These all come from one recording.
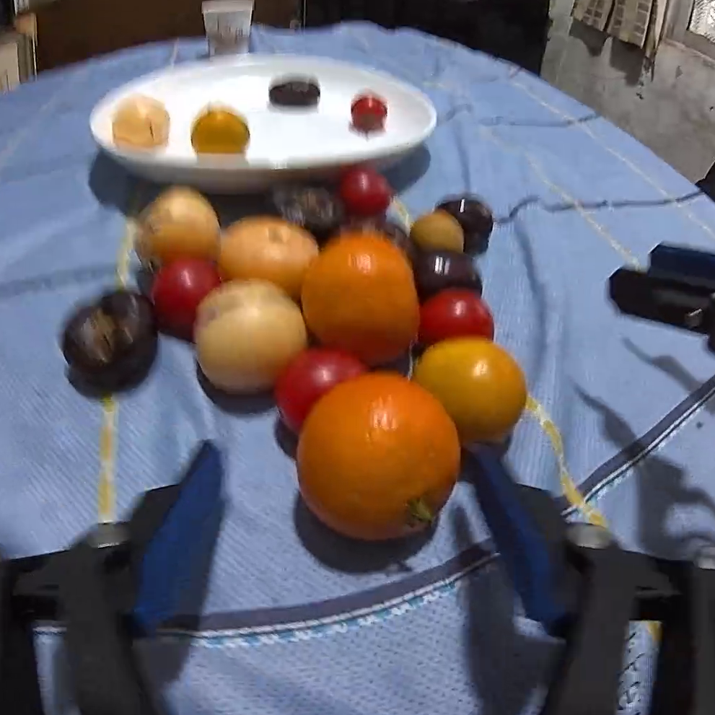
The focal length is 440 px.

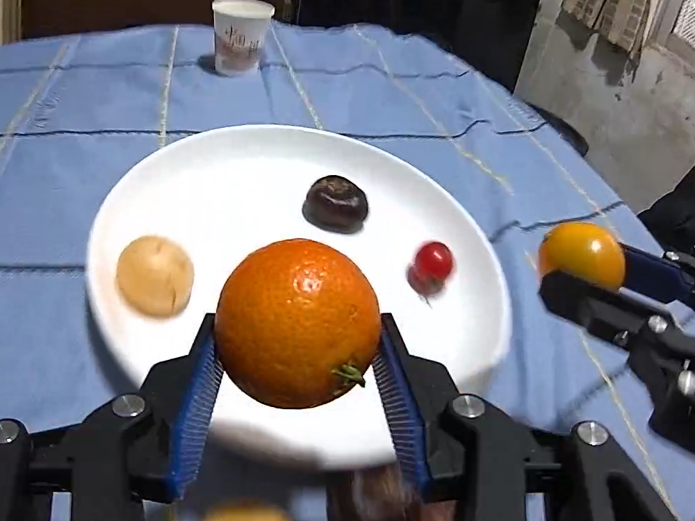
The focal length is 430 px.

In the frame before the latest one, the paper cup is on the left.
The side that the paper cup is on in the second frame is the left.
